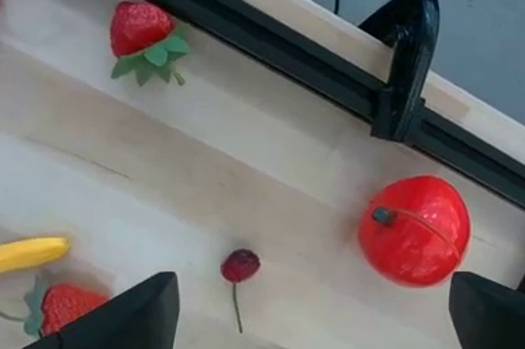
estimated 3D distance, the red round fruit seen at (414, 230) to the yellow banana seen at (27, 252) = 20 cm.
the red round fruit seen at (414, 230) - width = 6 cm.
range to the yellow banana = 23 cm.
